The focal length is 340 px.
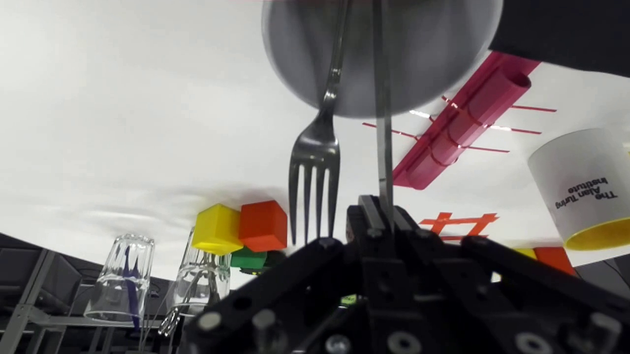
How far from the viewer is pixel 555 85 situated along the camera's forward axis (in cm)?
28.6

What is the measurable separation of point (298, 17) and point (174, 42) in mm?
135

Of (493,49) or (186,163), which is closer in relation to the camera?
(493,49)

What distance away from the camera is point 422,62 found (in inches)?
6.13

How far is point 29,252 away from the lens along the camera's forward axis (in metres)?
2.37

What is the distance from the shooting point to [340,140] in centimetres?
34.3

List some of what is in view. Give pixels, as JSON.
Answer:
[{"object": "silver knife", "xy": [383, 108]}]

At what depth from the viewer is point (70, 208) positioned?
459 mm

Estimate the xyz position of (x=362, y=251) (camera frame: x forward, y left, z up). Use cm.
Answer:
(11.2, -1.7, -2.5)

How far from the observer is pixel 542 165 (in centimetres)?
35.4

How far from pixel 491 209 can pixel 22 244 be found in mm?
3031

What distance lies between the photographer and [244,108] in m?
0.30

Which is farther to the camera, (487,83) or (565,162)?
(565,162)

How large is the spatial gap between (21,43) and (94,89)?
0.05 metres

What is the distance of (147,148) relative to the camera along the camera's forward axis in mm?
351

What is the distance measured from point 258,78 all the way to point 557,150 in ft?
1.00

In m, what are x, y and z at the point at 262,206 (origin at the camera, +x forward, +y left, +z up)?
(0.445, 0.063, -0.040)
